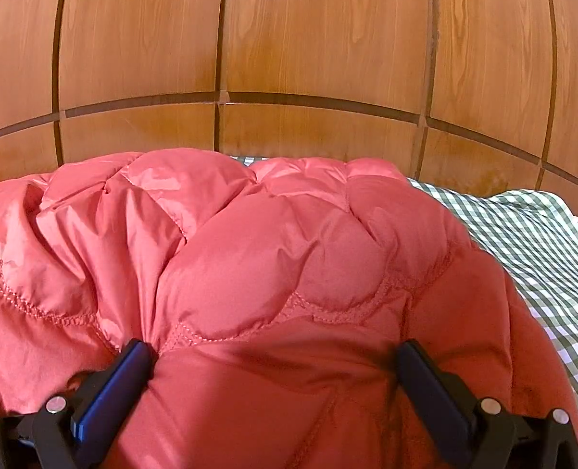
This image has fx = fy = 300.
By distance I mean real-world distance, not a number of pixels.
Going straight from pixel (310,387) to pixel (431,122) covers 58cm.
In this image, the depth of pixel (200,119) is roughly 54cm.
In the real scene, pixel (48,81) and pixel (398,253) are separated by 79cm, point to point.
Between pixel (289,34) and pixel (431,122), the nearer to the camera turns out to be pixel (289,34).
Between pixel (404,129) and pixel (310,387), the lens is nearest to pixel (310,387).
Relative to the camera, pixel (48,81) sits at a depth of 46cm.
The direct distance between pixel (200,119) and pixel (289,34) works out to 24cm.
